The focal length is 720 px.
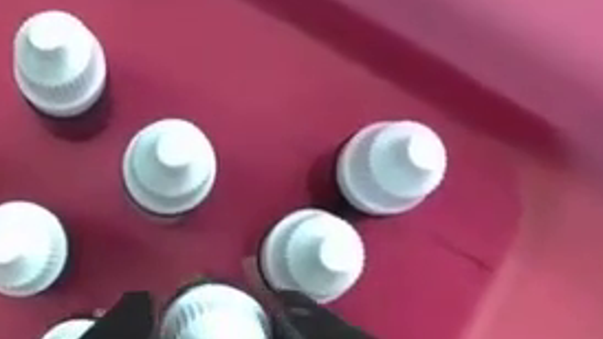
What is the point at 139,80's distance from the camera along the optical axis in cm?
16.5

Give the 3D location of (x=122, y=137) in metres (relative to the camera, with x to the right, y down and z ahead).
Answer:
(-0.042, -0.008, 0.162)

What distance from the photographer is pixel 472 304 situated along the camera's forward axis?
0.571 ft

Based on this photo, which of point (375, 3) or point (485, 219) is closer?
point (375, 3)

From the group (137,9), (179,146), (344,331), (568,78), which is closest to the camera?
(344,331)

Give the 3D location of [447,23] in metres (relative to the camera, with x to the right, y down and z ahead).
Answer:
(0.028, -0.029, 0.150)

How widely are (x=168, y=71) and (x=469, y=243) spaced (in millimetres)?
80

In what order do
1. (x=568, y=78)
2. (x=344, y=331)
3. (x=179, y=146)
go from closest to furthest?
(x=344, y=331), (x=179, y=146), (x=568, y=78)

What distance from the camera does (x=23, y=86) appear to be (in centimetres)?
12.7

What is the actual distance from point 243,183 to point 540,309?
2.90 inches

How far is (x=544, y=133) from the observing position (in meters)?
0.172

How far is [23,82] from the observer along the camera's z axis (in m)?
0.126

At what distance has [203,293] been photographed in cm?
10.7

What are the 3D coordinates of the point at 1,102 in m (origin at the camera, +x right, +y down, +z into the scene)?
(-0.070, -0.016, 0.158)

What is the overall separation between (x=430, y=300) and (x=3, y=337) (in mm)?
98

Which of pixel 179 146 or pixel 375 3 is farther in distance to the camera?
pixel 375 3

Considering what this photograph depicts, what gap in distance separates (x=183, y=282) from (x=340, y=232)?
5.3 centimetres

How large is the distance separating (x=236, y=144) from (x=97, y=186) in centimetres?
3.4

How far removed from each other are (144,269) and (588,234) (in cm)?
10.2

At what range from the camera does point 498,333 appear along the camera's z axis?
0.569ft

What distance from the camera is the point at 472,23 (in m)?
0.147

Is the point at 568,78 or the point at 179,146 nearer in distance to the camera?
the point at 179,146

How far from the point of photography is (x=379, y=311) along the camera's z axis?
0.555 feet
